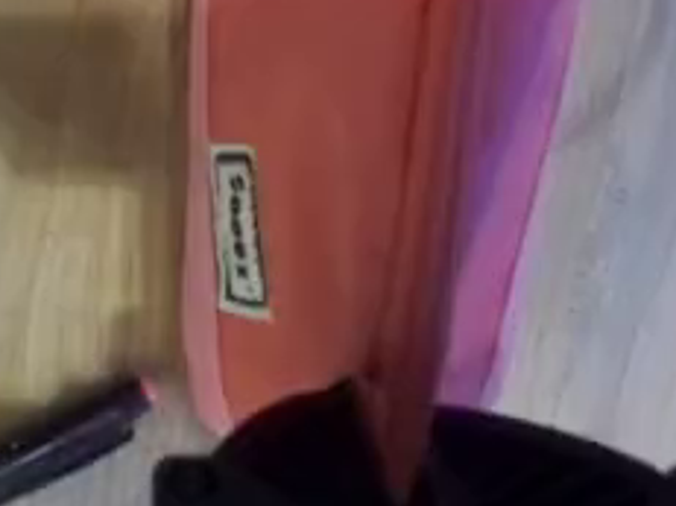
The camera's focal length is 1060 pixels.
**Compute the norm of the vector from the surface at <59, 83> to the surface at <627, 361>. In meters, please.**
0.162 m

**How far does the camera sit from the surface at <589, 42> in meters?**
0.288 m

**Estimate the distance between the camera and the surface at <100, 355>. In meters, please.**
0.264 m

